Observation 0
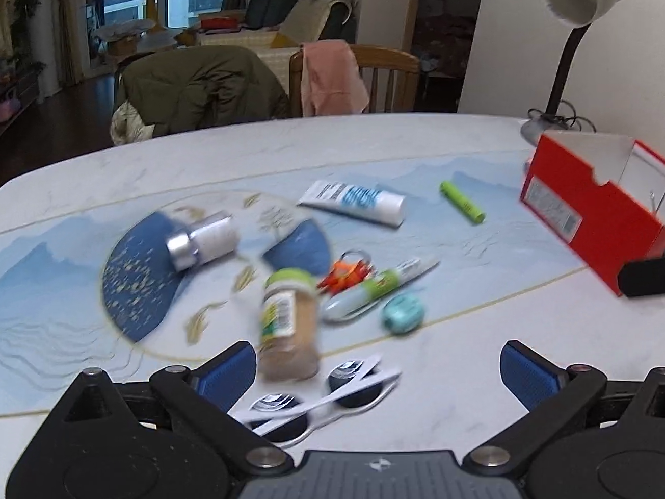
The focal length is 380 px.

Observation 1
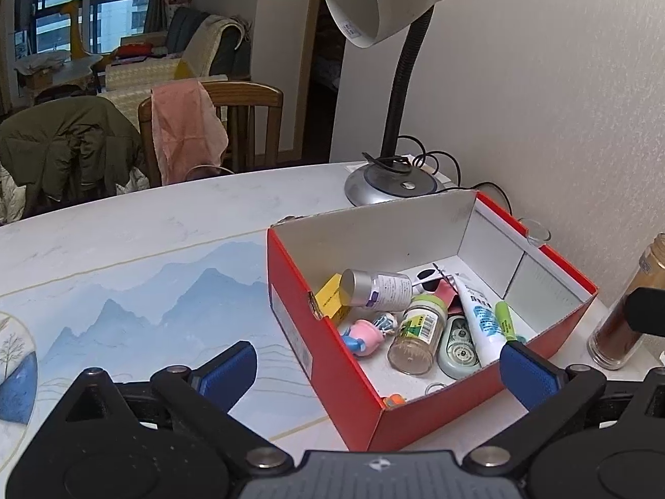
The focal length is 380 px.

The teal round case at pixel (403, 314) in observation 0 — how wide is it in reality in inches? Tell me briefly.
Best guess: 1.5 inches.
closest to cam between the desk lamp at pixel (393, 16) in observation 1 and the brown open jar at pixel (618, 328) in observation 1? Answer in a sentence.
The desk lamp is the nearer one.
